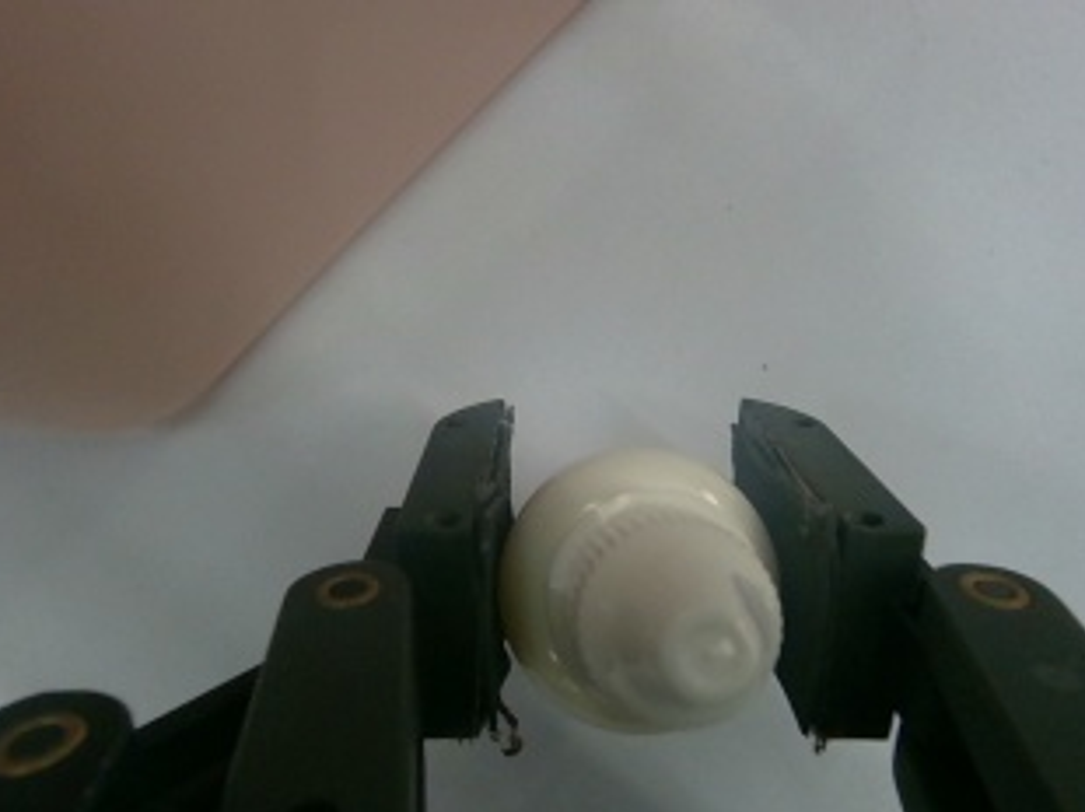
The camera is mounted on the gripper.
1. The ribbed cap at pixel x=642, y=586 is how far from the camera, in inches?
2.9 in
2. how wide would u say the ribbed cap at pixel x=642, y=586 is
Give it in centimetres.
2.1 cm
